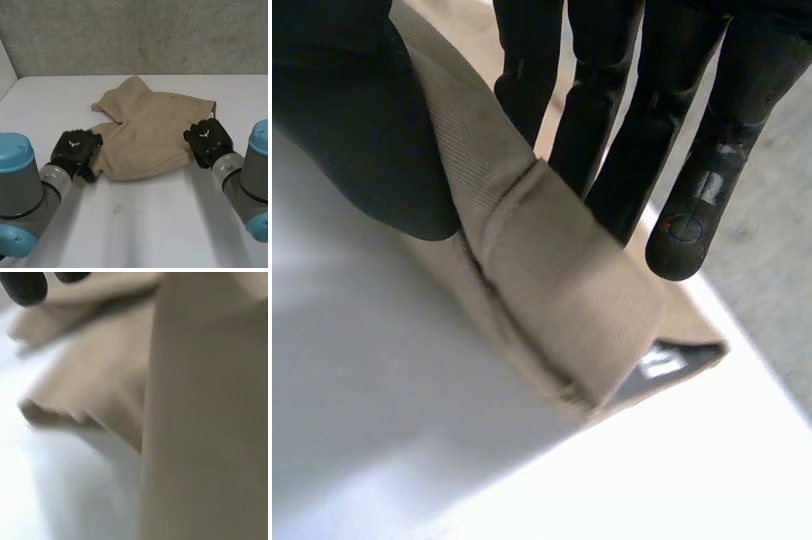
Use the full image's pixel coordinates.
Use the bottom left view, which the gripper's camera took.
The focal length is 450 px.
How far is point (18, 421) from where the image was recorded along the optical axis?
428mm

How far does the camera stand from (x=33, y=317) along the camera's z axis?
1.759 ft

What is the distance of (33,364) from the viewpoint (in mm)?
500

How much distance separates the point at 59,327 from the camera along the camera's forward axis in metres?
0.531

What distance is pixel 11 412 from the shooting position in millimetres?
444

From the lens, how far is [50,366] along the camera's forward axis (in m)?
0.460

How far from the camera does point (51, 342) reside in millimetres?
529

